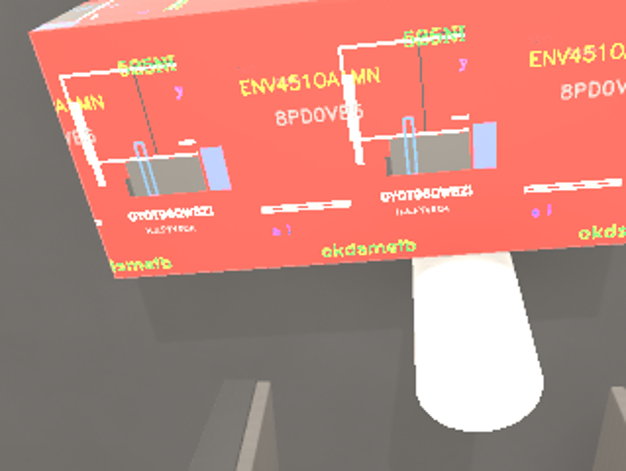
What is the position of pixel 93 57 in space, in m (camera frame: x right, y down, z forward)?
(-0.053, -0.043, 0.165)

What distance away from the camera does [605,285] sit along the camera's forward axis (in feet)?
0.734

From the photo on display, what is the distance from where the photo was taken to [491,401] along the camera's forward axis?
17.0 centimetres

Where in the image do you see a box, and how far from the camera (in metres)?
(381, 110), 0.163 metres

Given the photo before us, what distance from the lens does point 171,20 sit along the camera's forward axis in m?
0.158

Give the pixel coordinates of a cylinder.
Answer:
(473,342)

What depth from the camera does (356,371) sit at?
0.840 ft

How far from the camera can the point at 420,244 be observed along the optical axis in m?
0.182

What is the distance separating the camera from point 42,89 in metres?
0.210

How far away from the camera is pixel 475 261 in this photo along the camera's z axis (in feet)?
0.614

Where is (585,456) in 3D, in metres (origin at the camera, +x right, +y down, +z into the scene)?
(0.110, 0.089, 0.266)

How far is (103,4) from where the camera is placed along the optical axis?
18.5cm
